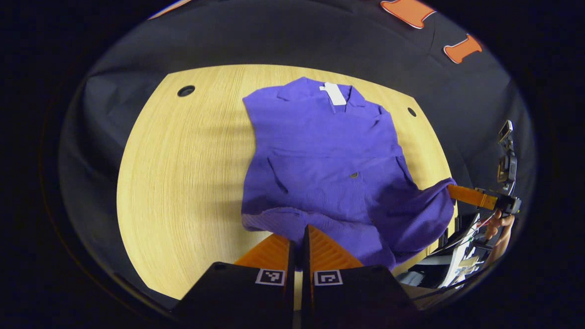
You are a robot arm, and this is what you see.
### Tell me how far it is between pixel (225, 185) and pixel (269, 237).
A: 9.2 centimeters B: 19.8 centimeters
B: 19.8 centimeters

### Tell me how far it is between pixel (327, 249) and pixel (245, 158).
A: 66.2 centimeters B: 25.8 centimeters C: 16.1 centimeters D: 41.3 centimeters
B: 25.8 centimeters

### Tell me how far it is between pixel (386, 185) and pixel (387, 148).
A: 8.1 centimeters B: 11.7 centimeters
B: 11.7 centimeters

